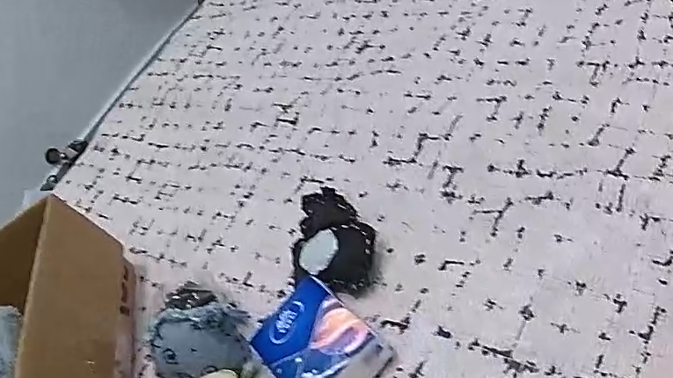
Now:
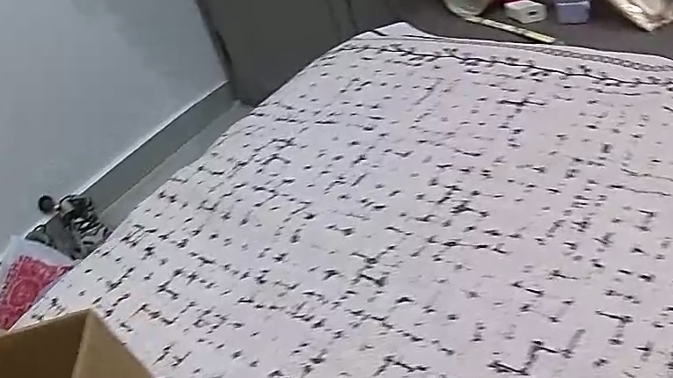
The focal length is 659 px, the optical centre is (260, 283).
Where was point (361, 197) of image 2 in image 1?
[280, 60]
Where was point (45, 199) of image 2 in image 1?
[51, 152]
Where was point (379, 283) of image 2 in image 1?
[293, 122]
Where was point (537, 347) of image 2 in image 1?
[423, 138]
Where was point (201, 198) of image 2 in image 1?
[152, 97]
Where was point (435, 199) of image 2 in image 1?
[342, 45]
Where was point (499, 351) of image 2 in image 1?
[392, 149]
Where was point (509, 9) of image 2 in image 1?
out of view
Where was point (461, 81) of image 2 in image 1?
out of view
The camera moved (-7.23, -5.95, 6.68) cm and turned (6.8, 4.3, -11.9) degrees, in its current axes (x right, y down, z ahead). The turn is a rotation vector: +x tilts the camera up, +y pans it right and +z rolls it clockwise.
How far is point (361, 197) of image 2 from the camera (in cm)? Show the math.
Match in image 1: (280, 60)
Lens distortion: too large to triangulate
Depth ≈ 52.5 cm
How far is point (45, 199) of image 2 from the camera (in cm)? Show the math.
Match in image 1: (51, 152)
Lens distortion: too large to triangulate
Depth ≈ 151.6 cm
